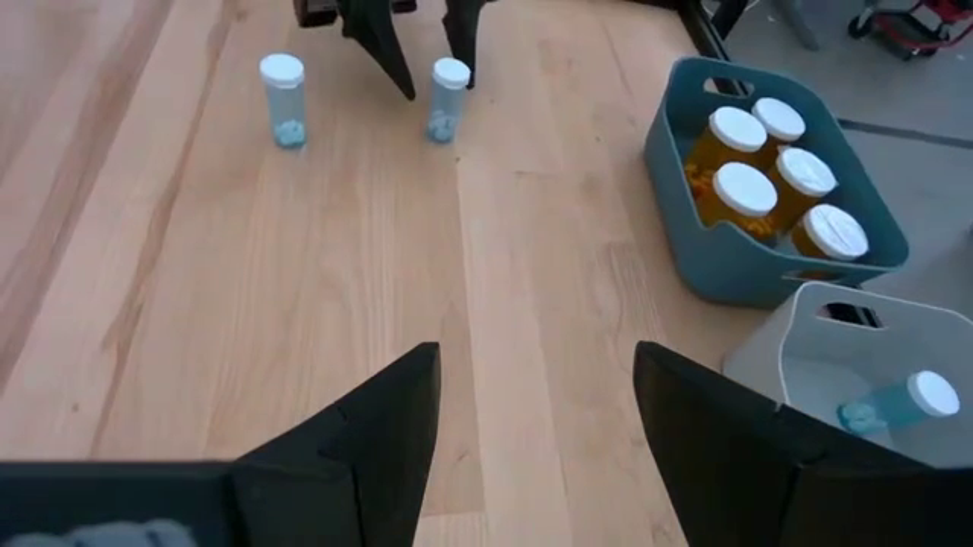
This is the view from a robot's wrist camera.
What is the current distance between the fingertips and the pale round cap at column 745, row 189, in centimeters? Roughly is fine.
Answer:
Roughly 30 cm
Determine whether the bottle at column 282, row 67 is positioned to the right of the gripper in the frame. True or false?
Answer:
False
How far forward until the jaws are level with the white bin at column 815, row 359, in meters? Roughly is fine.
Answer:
Roughly 0.22 m
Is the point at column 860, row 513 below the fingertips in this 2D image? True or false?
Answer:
True
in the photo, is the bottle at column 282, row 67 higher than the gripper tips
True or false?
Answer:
True
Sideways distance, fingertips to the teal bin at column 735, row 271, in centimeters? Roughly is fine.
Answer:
Right: 15 cm
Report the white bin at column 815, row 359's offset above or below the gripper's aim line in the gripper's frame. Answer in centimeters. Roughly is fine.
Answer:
Down: 13 cm
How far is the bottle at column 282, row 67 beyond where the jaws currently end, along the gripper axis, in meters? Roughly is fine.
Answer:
Roughly 0.24 m
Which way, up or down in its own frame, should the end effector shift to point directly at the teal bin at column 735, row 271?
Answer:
Down
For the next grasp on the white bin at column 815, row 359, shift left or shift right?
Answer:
Right
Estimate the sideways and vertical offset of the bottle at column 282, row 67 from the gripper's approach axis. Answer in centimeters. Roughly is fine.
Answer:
Left: 14 cm / up: 7 cm
